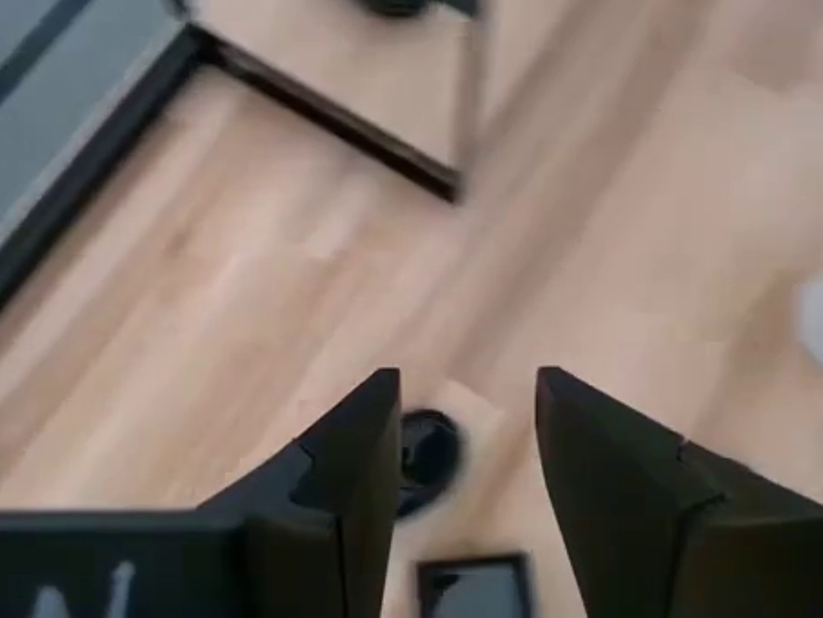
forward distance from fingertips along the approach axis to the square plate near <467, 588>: 5.5in
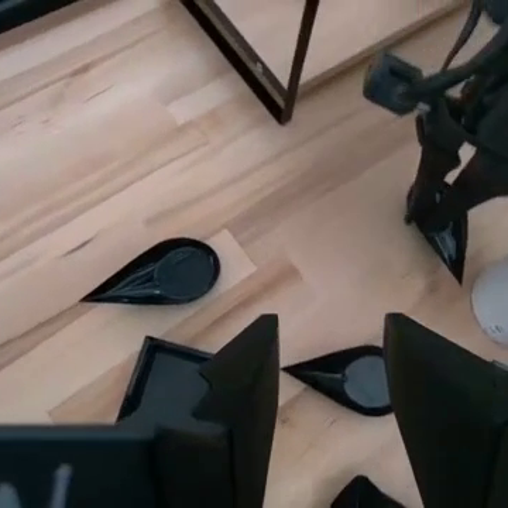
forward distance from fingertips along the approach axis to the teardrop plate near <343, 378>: 7.1in
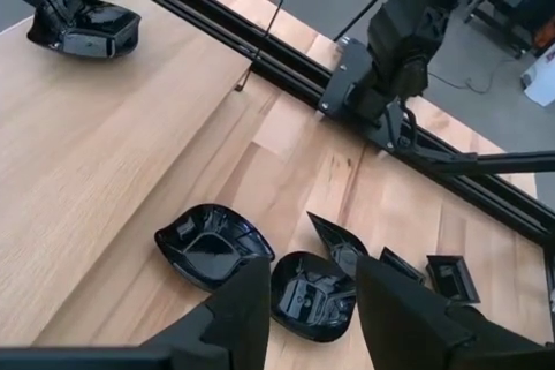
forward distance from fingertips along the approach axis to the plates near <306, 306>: 7.8in
